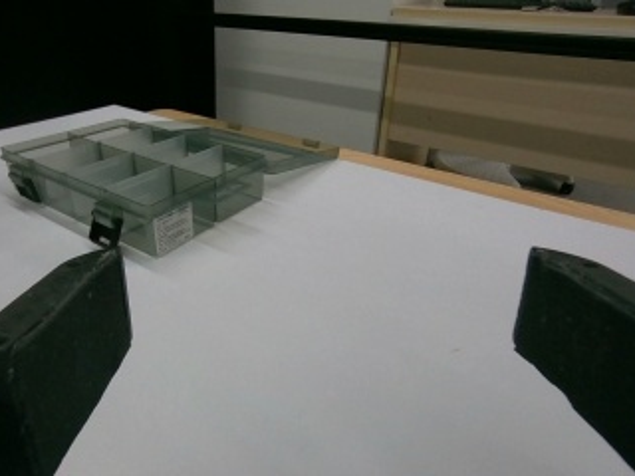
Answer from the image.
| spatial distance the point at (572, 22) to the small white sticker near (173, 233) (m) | 1.054 |
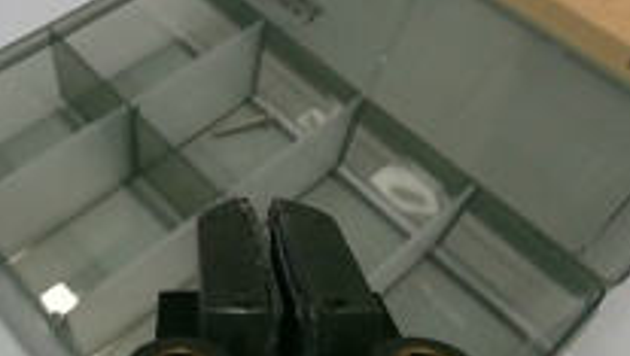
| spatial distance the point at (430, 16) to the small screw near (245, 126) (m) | 0.110 |
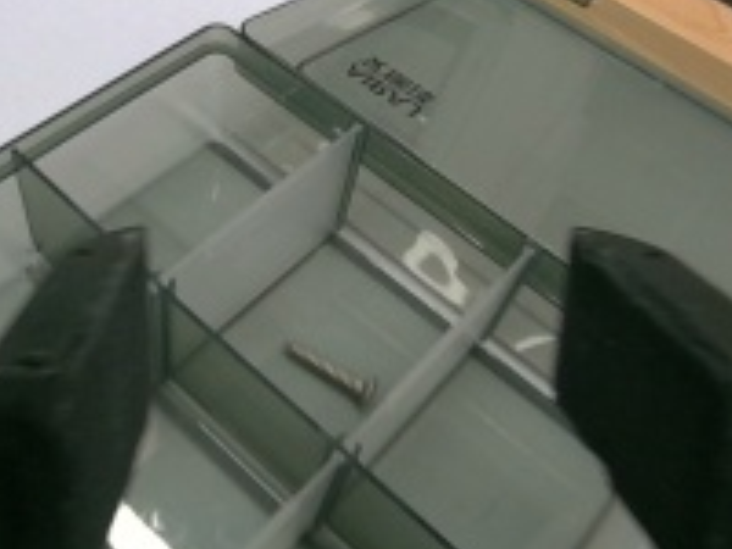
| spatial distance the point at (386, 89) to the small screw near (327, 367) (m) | 0.089 |
